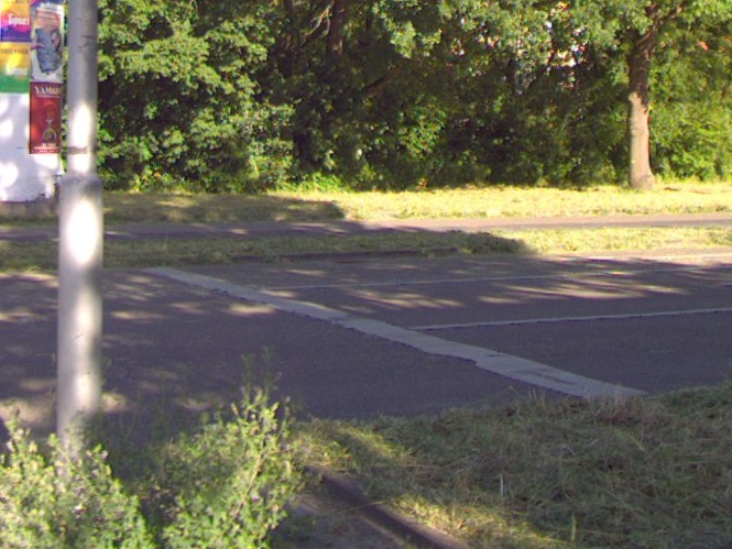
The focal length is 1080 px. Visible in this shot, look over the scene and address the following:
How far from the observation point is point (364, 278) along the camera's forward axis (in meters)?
12.4

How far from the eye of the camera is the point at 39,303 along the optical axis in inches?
389

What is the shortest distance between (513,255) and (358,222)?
4.13 metres

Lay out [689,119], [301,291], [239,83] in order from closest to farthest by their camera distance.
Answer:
[301,291] → [239,83] → [689,119]

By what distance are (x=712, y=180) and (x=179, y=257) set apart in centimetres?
2136

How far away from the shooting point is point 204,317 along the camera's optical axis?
30.3ft

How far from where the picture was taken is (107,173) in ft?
83.8

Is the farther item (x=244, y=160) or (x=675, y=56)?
(x=675, y=56)

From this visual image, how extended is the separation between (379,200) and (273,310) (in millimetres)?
12471

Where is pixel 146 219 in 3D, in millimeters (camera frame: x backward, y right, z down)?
(-18490, -3788, -900)

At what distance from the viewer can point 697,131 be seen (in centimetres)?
3608

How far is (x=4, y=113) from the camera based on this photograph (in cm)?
1804

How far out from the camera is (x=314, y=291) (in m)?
11.2

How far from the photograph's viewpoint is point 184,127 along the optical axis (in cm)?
2514

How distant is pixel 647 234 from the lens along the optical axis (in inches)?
760

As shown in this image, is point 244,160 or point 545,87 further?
point 545,87

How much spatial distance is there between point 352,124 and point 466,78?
11.5 meters

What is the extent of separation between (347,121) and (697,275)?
46.5ft

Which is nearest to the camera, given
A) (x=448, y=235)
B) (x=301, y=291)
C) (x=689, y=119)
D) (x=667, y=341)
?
(x=667, y=341)

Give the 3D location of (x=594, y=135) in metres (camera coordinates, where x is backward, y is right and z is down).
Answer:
(-35.78, 7.23, -4.33)

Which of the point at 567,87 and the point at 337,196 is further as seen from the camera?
the point at 567,87

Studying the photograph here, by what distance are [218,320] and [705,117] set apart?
98.5 ft

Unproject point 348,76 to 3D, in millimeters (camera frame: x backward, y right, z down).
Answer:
(-27211, -456, -4785)
